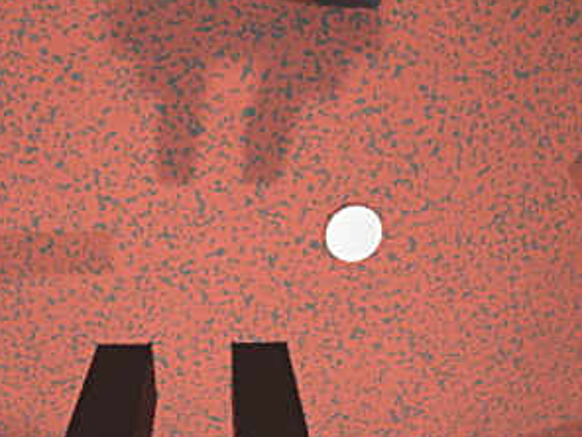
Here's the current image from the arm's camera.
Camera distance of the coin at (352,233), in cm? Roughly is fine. 18
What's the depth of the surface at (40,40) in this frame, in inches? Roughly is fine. 6
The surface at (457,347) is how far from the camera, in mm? 212
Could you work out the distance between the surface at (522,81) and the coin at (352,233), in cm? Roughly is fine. 10
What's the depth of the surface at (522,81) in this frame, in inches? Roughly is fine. 7
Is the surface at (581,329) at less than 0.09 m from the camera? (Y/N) N.
